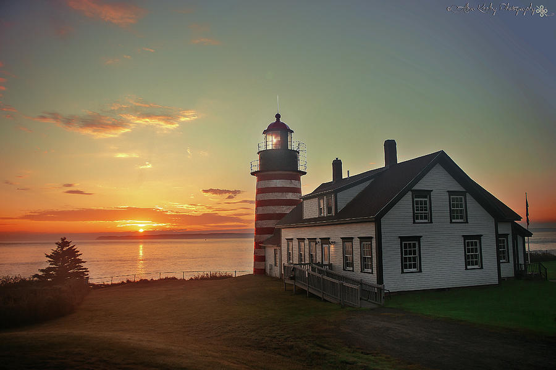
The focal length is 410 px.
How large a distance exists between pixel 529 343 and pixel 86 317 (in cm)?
1883

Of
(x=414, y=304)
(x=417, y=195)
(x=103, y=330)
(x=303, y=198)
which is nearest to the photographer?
(x=103, y=330)

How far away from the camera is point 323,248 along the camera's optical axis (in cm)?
2911

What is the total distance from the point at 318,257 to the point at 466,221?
1014 cm

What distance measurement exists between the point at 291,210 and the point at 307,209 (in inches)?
259

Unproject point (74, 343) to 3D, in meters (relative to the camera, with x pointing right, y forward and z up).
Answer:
(-5.38, 10.91, -4.20)

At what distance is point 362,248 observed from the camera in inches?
965

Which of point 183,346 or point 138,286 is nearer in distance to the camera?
point 183,346

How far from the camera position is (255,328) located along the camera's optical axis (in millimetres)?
15852

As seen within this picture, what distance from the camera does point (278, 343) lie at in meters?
13.5

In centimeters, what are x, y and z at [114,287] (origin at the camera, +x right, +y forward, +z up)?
(-1395, 3528, -878)

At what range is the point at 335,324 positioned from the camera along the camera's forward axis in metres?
16.2

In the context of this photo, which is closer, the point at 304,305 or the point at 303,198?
the point at 304,305

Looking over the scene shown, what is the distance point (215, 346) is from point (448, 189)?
1862cm

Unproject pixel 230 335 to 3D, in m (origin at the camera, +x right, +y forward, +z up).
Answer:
(-1.70, 14.88, -5.44)

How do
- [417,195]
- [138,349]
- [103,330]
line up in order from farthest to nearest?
[417,195], [103,330], [138,349]

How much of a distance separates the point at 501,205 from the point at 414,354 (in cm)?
2491

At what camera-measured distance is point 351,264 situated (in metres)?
25.5

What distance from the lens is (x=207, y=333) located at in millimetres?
15492

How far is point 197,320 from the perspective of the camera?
18.4 m

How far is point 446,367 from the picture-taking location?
35.6 ft

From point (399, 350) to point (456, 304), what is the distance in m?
9.15

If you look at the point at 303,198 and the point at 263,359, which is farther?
the point at 303,198
